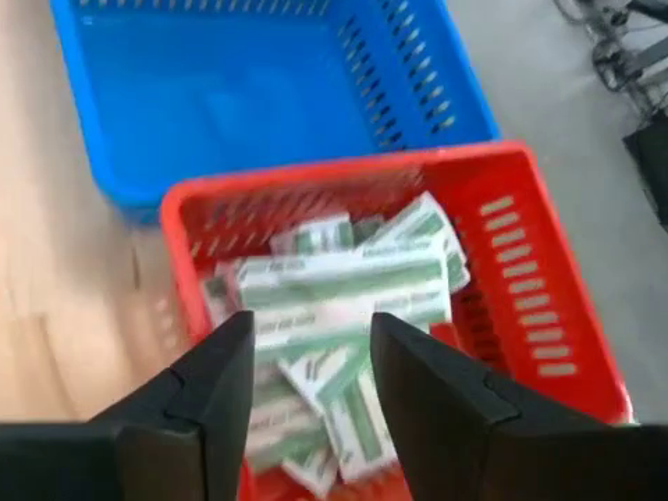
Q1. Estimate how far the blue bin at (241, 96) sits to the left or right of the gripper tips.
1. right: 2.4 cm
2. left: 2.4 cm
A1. 2

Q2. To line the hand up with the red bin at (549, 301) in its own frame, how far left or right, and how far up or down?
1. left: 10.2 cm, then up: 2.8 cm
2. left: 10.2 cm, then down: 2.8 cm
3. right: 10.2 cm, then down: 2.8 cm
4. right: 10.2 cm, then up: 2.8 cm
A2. 3

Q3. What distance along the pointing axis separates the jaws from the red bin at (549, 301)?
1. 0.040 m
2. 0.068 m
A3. 2

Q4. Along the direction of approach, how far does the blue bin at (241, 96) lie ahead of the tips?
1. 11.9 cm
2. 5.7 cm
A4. 1

